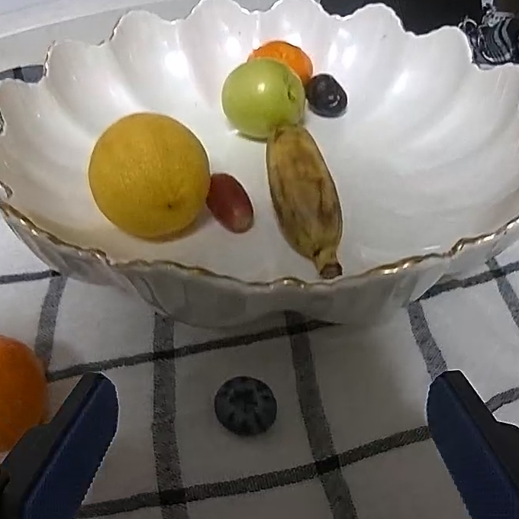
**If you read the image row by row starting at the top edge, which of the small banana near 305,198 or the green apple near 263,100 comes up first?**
the green apple

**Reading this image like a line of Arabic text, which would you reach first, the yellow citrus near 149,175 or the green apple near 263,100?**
the green apple

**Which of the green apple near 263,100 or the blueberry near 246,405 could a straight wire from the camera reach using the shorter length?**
the blueberry

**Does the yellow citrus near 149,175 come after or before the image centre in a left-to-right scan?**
before

